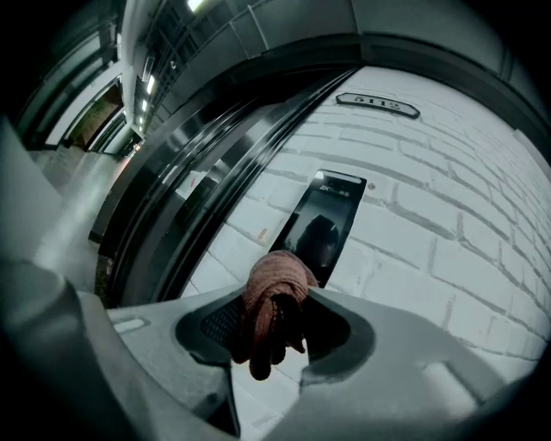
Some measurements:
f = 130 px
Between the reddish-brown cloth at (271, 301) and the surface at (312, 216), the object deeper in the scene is the surface at (312, 216).
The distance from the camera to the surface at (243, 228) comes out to 21.0 centimeters.
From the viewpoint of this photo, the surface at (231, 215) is 23.0 centimeters away.
